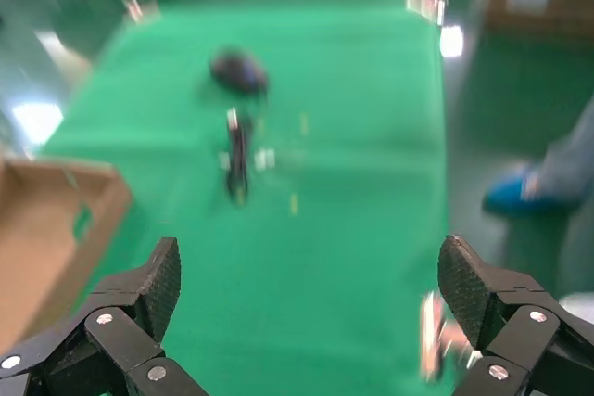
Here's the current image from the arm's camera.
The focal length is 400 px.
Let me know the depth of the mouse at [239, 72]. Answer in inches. Approximately 23.7 inches
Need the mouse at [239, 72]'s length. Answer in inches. Approximately 3.6 inches
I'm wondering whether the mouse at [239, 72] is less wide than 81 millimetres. Yes
